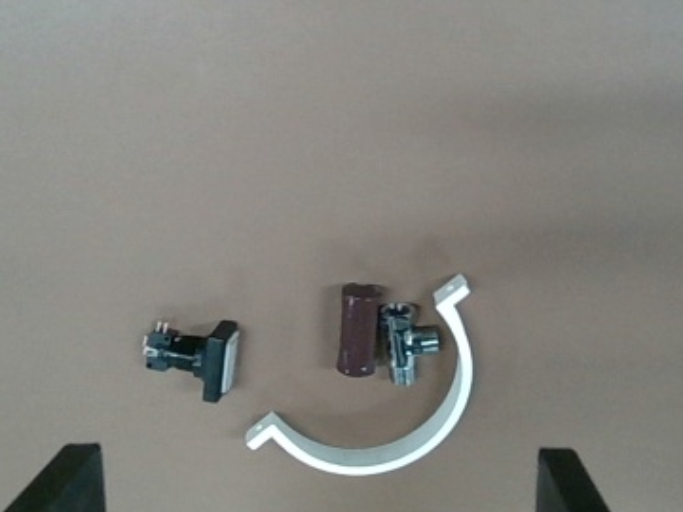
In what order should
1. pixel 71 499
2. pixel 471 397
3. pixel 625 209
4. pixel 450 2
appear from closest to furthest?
pixel 71 499 → pixel 450 2 → pixel 625 209 → pixel 471 397

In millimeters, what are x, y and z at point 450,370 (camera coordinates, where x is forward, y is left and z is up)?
(554, -82, -85)

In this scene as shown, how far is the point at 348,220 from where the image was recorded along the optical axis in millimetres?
518

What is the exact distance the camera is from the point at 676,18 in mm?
481

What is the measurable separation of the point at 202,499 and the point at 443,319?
9.19 inches

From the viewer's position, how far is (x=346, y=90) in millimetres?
491

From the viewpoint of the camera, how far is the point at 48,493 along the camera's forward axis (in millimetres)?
132

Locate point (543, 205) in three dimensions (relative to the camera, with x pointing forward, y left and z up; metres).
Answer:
(0.519, -0.144, 0.036)

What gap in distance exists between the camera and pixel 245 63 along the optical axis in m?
0.484

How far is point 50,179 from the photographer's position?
0.504 m

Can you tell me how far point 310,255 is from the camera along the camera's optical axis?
0.525 metres

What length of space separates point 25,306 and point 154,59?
0.199 metres

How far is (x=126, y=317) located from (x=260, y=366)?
10.3cm

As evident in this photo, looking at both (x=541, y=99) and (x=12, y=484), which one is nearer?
(x=541, y=99)

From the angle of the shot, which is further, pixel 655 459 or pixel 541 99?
pixel 655 459

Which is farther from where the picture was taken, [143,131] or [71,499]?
[143,131]

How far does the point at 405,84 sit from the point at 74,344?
30.0 cm

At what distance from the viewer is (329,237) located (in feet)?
1.712

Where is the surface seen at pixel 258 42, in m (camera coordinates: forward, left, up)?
(0.480, 0.054, 0.141)

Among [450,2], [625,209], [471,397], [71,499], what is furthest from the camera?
[471,397]

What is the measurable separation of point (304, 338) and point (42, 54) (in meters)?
0.264

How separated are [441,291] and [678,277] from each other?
179mm

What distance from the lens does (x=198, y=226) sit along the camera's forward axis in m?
0.517
